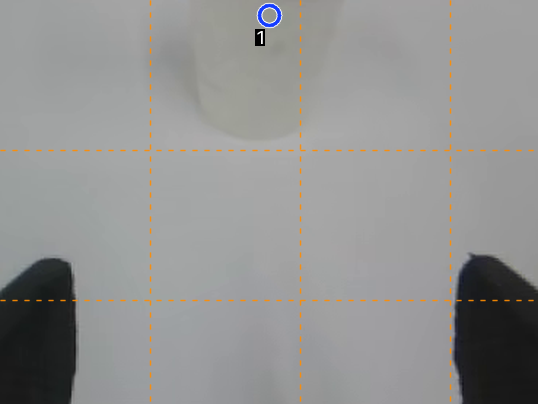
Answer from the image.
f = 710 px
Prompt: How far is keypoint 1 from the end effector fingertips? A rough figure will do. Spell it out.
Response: Seventeen centimetres

